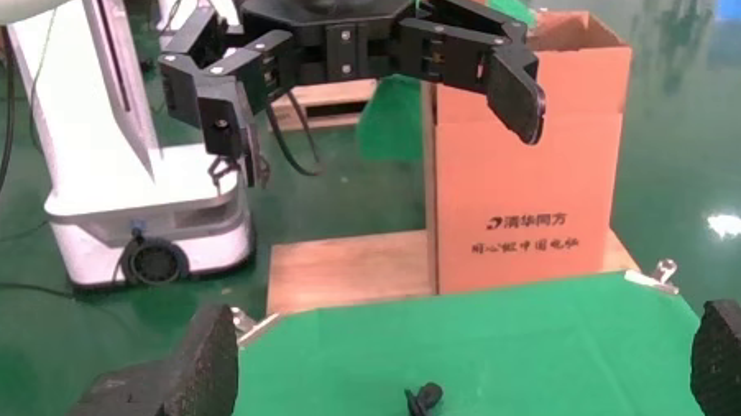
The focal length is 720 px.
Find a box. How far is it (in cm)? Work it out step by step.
Position in the image: (518, 194)
Edges: (425, 154), (617, 150)
Span in the image = √((617 − 425)² + (154 − 150)²) = 192 px
Real span ≈ 38.8 cm
Depth = focal length × real span ÷ span in the image = 720 × 38.8 ÷ 192 = 145.5 cm
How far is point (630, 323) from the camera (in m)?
0.903
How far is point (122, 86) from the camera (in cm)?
191.1
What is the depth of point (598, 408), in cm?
78.1
